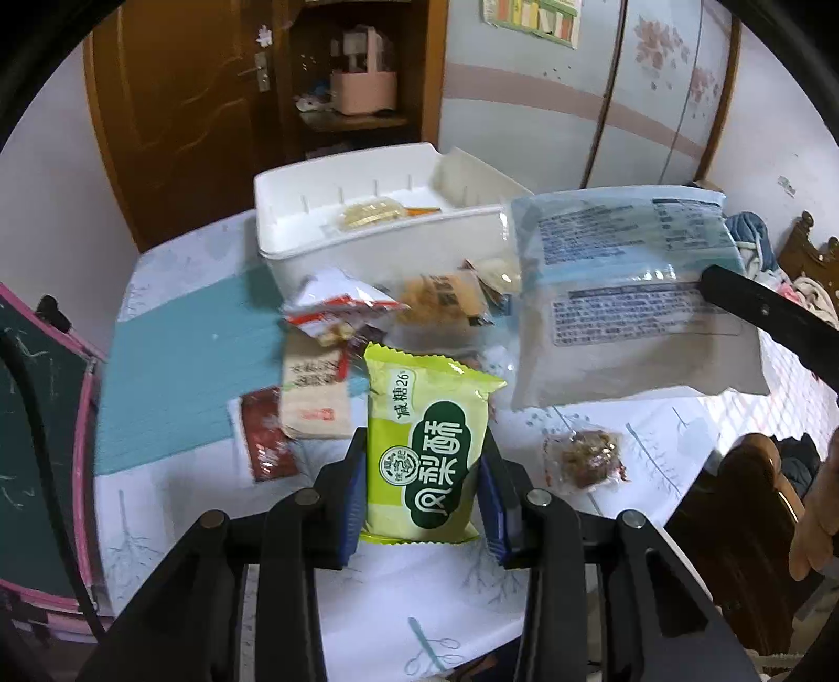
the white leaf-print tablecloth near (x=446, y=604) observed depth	172 mm
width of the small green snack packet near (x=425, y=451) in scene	37 mm
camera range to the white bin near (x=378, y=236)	282 mm
